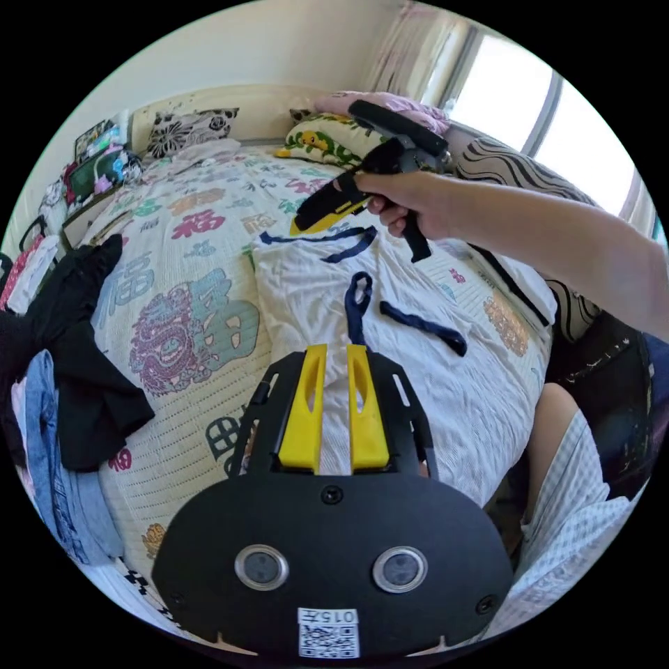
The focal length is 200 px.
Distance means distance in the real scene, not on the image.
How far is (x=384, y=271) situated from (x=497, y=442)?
38.0 centimetres

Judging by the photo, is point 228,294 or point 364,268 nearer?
point 228,294

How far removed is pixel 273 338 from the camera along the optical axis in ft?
0.816

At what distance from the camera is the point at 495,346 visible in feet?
1.134

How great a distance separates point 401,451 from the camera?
2.43 inches

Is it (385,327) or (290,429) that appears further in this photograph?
(385,327)

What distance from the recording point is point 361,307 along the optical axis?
0.299 meters

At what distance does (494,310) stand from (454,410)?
0.356 meters

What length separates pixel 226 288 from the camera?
0.276 meters

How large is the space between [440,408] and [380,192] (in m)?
0.278

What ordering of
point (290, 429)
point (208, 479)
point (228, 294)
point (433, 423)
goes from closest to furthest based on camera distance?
point (290, 429)
point (208, 479)
point (433, 423)
point (228, 294)

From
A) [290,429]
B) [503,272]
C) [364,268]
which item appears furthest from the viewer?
[503,272]

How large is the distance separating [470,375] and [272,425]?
0.333 m

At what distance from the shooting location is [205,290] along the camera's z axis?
0.266 m

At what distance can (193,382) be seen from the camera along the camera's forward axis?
7.81 inches

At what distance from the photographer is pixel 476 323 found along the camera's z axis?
361 mm

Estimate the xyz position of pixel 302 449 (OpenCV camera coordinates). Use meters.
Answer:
(-0.013, 0.039, 0.064)

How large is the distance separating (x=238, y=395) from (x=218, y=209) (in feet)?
1.686

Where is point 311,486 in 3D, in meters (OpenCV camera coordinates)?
(-0.008, 0.042, 0.047)

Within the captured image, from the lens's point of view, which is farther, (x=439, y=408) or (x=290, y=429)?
(x=439, y=408)

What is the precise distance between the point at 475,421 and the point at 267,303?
367 millimetres

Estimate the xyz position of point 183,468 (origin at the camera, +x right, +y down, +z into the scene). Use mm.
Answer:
(-173, 143, 149)

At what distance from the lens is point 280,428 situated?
7.0cm
